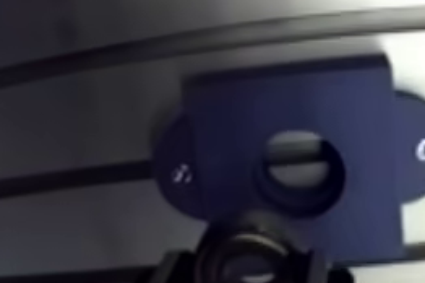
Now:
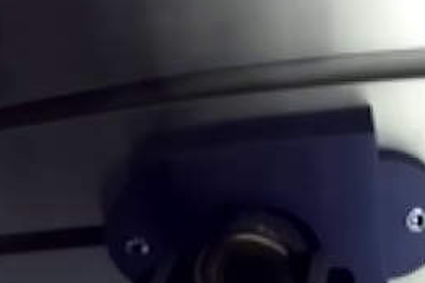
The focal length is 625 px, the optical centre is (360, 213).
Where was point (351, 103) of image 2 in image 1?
[370, 50]
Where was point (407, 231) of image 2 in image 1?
[417, 160]
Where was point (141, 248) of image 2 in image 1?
[187, 176]
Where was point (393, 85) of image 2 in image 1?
[407, 36]
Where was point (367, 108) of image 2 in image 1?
[383, 55]
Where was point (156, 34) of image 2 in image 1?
out of view
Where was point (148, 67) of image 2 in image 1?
[201, 19]
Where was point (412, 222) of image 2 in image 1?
[421, 151]
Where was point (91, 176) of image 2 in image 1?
[144, 114]
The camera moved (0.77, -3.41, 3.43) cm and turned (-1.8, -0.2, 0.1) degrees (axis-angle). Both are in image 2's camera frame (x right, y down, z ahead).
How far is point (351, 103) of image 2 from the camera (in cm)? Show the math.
In image 1: (370, 50)
Lens distortion: too large to triangulate
Depth by eye ≈ 19.6 cm
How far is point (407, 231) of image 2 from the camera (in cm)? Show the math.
In image 1: (417, 160)
Lens distortion: small
With the camera's turn undone = (417, 160) rotated by (1.8, 0.2, -0.1) degrees = (419, 140)
Shift in y = 140 − 231 = -91 px
Pixels from centre = 140 − 213 = -73 px
Depth = (focal length × move down − pixels from centre × move ahead) / shift = (625 × (-3.41) − (-73) × 3.43) / (-91) = (-2131.25 − (-250.39)) / (-91) = -1880.86 / (-91) = 20.7 cm
